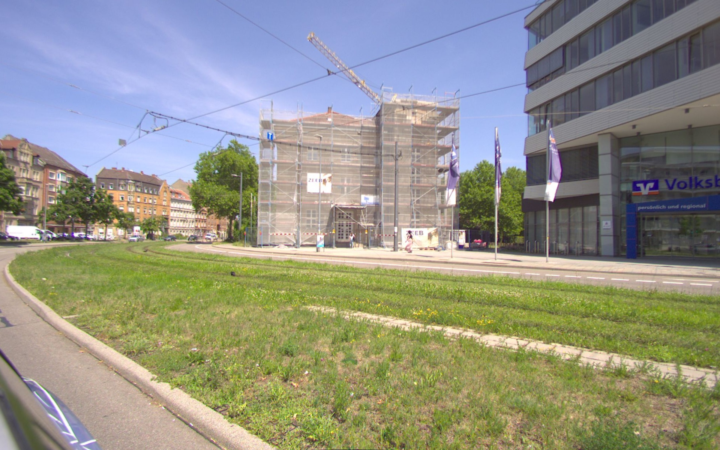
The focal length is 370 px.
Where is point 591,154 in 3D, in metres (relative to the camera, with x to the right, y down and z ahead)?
(17.86, -5.08, 28.24)

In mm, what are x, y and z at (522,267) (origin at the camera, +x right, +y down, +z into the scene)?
(7523, 1906, 16712)

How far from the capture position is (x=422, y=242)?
3371 centimetres

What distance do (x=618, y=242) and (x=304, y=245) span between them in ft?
85.5

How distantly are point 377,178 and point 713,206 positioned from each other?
26612 millimetres

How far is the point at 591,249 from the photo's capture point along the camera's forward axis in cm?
2894

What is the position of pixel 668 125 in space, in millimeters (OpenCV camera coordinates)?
(19691, -6009, 23473)

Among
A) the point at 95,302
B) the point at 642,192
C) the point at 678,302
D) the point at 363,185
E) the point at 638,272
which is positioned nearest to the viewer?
the point at 95,302

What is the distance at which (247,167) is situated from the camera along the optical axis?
63.5 m

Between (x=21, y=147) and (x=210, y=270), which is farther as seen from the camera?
(x=21, y=147)

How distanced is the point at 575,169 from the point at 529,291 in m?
24.7

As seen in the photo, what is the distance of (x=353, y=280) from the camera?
1082 centimetres

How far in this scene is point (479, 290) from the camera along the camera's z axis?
28.6 feet

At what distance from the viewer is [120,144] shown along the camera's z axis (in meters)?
18.2

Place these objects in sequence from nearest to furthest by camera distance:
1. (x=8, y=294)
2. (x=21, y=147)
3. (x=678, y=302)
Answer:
(x=678, y=302)
(x=8, y=294)
(x=21, y=147)

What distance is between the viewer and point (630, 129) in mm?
24541

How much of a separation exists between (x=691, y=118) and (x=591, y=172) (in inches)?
265

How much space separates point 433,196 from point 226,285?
3288 centimetres

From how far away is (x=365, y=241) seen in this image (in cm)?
4008

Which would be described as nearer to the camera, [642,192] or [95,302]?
[95,302]

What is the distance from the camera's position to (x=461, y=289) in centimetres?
920

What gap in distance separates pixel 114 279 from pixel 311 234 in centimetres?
2815
